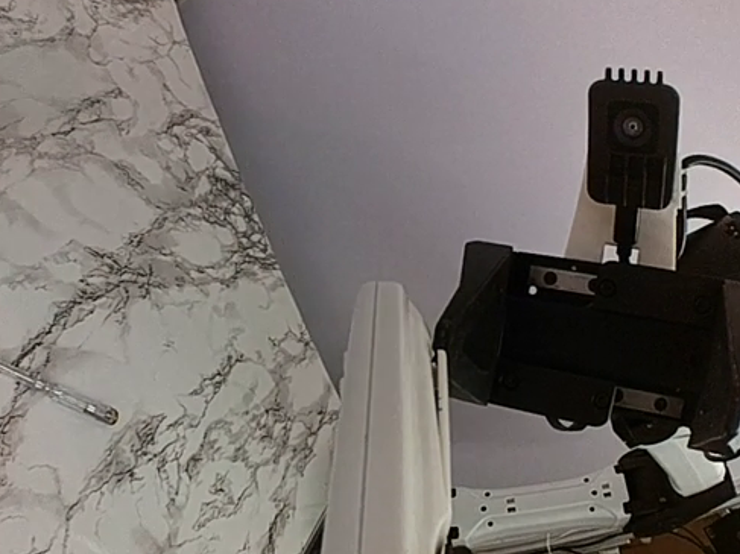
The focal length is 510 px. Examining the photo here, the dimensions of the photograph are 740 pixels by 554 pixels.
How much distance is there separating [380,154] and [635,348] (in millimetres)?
510

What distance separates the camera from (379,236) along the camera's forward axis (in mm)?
681

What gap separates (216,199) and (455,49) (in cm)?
34.6

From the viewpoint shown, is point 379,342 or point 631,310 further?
point 631,310

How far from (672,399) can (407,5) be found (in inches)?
22.83

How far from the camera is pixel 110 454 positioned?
1.106ft

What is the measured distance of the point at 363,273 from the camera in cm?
69.9

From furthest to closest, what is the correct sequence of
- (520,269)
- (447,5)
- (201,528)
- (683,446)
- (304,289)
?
(304,289), (447,5), (201,528), (683,446), (520,269)

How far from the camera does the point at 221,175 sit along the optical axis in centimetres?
61.4

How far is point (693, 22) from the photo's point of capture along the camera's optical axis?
1.646 feet

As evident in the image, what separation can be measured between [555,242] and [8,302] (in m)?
0.59

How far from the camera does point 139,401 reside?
383 mm

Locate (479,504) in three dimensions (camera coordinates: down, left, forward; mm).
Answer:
(237, -113, 490)

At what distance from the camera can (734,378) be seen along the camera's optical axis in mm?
113

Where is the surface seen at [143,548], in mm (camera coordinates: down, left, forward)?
(203, 174, 326)

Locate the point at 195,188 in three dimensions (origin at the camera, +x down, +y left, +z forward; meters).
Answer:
(-0.100, 0.197, 0.552)

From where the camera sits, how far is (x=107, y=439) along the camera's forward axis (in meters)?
0.34

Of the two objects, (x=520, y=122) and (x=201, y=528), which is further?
(x=520, y=122)

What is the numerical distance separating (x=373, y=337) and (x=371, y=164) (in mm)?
565

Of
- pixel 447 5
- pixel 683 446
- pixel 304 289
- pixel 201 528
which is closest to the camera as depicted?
pixel 683 446

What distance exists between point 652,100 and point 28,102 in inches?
17.72

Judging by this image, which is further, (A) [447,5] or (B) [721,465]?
(A) [447,5]

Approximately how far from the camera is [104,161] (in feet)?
1.41
